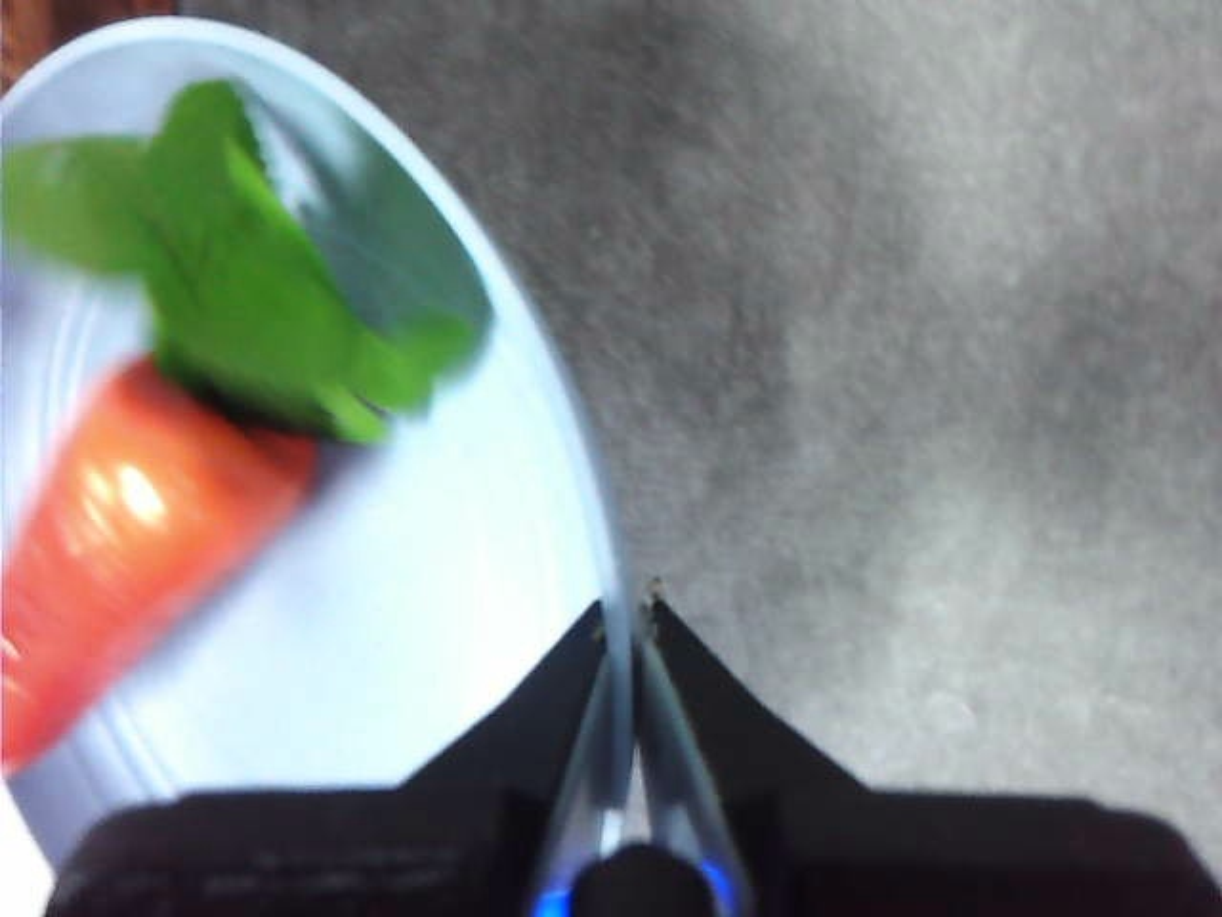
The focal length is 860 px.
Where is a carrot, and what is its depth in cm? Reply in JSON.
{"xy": [134, 535], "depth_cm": 16.7}
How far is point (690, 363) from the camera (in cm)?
20.2
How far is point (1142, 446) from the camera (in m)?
0.154
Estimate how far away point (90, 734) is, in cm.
20.4
